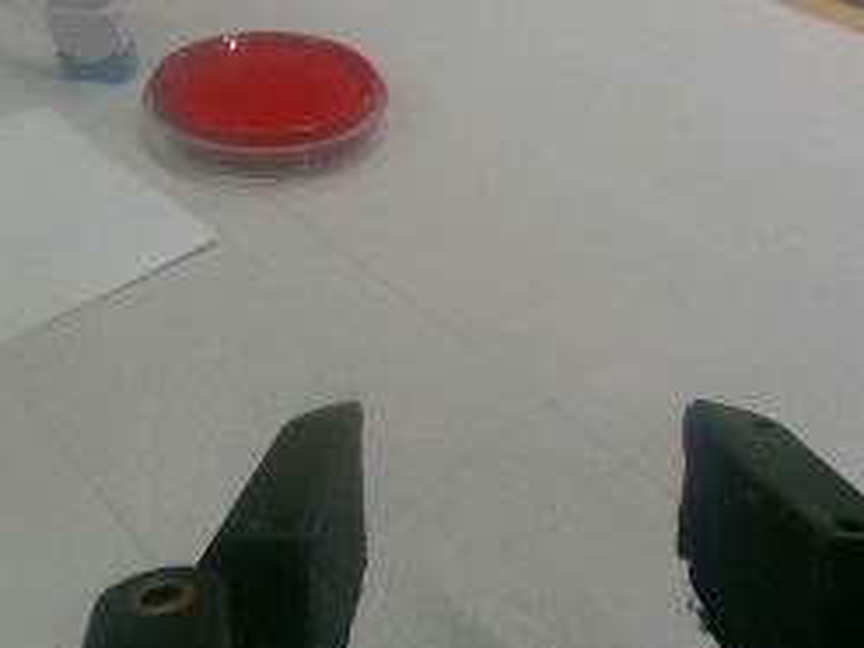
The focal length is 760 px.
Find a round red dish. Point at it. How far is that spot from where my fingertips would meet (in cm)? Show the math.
Where the fingertips would meet: at (517, 463), depth ~ 11.2 cm
Round red dish: at (264, 99), depth ~ 24.9 cm
Forward = object depth - fingertip depth = 24.9 - 11.2 = 13.7 cm
Right of the fingertips ~ -7.2 cm
Down from the fingertips ~ -11.1 cm
Distance = sqrt(forward**2 + right**2 + down**2) = sqrt(13.7**2 + (-7.2)**2 + (-11.1)**2) = 19.0 cm
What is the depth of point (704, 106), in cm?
29.5
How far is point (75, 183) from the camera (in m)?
0.232
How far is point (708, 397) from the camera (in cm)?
19.0
